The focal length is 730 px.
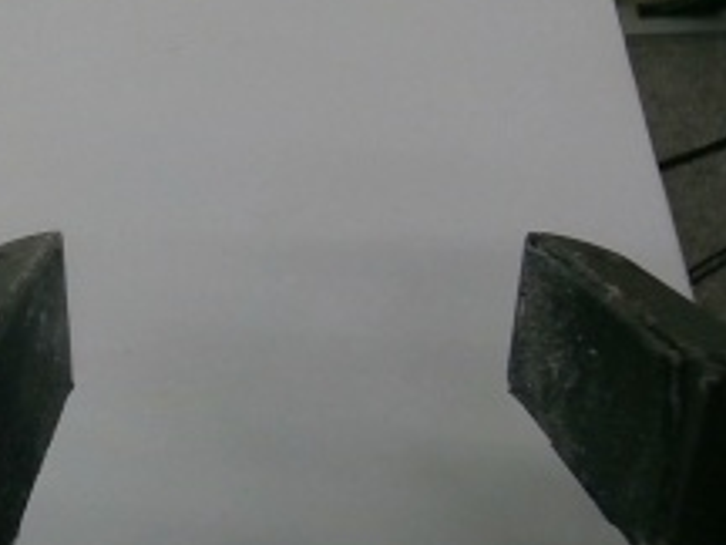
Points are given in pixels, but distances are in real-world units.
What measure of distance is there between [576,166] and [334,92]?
0.208ft

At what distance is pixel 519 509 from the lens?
125 millimetres

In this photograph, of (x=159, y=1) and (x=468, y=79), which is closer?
(x=468, y=79)

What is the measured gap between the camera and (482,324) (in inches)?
5.77

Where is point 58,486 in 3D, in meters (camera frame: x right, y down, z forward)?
(-0.056, 0.039, 0.128)

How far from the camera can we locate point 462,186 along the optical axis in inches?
6.65

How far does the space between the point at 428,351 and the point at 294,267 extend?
0.03 metres

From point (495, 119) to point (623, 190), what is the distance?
34 mm

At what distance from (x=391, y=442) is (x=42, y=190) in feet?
0.36

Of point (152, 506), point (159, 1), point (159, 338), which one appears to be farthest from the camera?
point (159, 1)

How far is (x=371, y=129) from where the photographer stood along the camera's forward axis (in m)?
0.18

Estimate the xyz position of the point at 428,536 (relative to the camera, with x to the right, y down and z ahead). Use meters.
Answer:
(0.010, 0.042, 0.122)

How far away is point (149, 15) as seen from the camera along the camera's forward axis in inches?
8.82

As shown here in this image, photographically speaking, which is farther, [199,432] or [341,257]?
[341,257]

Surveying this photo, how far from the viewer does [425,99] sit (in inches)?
7.42

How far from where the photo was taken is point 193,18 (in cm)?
22.0

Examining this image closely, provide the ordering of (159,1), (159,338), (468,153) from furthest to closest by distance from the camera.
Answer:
(159,1) → (468,153) → (159,338)

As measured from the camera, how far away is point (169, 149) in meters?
0.18

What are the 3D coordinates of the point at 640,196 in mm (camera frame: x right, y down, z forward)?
(57, -16, 164)

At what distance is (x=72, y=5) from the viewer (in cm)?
23.3

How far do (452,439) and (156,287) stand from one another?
6.9cm

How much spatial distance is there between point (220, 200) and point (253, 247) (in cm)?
1.8

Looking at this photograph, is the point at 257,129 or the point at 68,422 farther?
the point at 257,129
